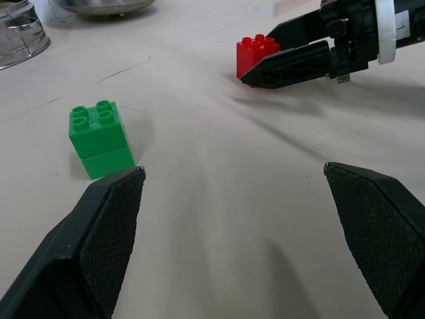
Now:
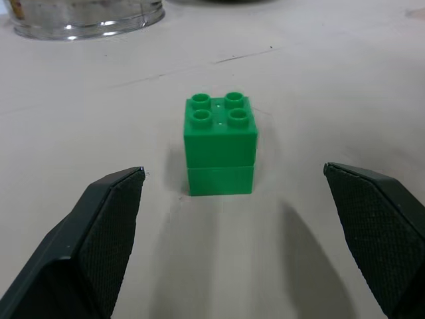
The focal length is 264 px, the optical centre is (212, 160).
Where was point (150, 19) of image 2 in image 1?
[35, 49]
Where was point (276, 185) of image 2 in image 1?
[153, 158]
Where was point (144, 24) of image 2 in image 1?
[30, 55]
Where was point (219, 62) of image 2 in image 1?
[105, 78]
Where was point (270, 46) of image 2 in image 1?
[149, 57]
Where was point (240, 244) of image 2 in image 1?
hidden
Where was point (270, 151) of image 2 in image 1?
[149, 137]
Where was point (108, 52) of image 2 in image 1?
out of view
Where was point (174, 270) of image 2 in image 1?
hidden
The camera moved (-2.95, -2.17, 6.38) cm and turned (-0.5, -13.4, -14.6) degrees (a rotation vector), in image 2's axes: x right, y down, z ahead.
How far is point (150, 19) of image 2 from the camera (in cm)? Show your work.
Same point in image 1: (35, 49)
Lens distortion: small
With the camera's turn undone = (35, 49) rotated by (0.5, 13.4, 14.6) degrees = (142, 28)
Disparity in y = 28 − 19 = 9 px, too small to triangulate
Depth by eye ≈ 33.9 cm
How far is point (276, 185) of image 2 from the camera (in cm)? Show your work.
Same point in image 1: (153, 158)
Lens distortion: small
With the camera's turn undone = (153, 158) rotated by (0.5, 13.4, 14.6) degrees = (218, 149)
Disparity in x = 218 − 276 = -58 px
Pixels from centre = 218 − 212 = 6 px
Depth = (focal length × move right − pixels from centre × move ahead) ÷ disparity = (264 × (-2.95) − 6 × 6.38) ÷ (-58) = (-778.8 − 38.28) ÷ (-58) = -817.08 ÷ (-58) = 14.1 cm
